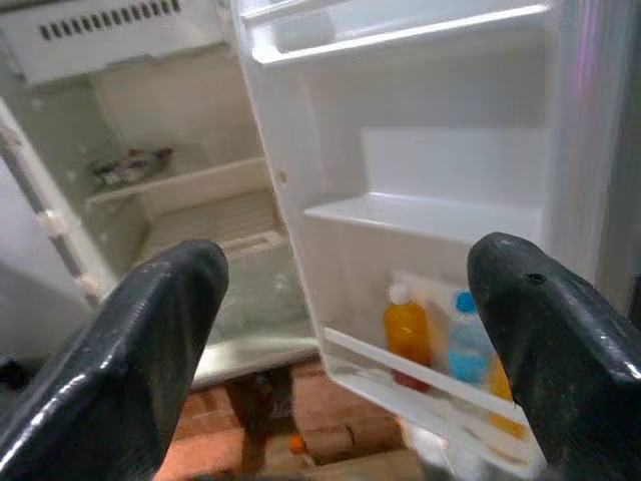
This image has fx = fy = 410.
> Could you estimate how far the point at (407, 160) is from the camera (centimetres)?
around 50 cm
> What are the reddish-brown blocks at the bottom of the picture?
Bricks
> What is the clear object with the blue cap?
It is a plastic bottle.
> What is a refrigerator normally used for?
Keeping food and drinks cold
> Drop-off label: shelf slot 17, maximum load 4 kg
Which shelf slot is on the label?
The label says shelf slot 17.
